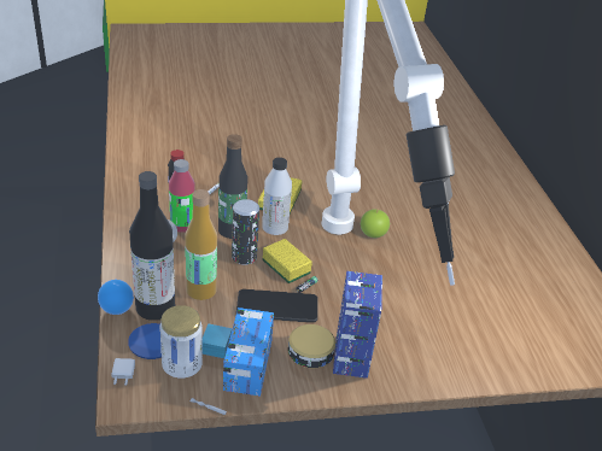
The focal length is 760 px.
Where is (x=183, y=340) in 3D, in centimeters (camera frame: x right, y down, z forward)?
(-19.5, 19.2, 125.8)

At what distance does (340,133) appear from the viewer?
1568 millimetres

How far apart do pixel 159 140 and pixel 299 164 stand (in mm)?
362

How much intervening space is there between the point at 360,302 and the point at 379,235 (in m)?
0.411

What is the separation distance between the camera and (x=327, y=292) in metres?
1.531

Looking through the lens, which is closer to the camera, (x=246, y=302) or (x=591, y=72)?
(x=246, y=302)

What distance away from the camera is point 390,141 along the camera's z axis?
2017 mm

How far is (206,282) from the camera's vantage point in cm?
146.0

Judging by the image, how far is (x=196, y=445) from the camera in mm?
2117

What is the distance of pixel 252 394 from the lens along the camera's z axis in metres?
1.302

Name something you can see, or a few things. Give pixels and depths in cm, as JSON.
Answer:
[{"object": "phone", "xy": [281, 304], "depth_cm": 148.0}, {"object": "bottle", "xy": [152, 253], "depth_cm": 133.0}, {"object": "can", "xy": [311, 346], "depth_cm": 135.9}, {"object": "sponge", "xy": [287, 261], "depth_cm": 154.6}]

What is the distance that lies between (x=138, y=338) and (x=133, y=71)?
1079 millimetres

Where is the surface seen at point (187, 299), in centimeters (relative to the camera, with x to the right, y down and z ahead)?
(-22.2, 14.5, 148.1)

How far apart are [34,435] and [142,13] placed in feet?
4.426

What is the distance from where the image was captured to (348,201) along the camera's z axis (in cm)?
165.1

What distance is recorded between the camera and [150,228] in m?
1.309

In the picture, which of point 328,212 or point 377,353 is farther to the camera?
point 328,212

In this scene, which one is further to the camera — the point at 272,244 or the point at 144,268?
the point at 272,244
